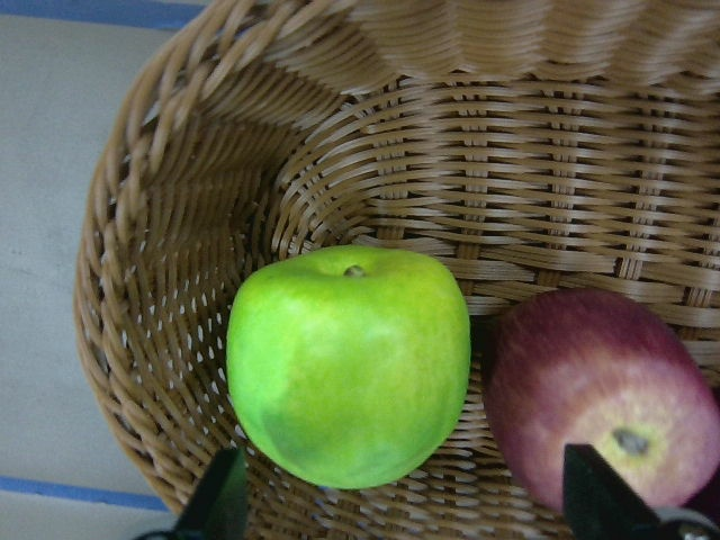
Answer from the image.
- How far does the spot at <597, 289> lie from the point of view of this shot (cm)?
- About 19.5cm.
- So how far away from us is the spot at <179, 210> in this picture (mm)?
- About 172mm.
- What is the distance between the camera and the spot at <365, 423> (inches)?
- About 6.2in.
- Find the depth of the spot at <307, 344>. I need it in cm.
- About 15.6cm.
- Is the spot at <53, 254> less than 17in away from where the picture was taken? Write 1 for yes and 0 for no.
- 1
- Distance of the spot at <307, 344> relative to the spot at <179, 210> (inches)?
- About 2.5in.
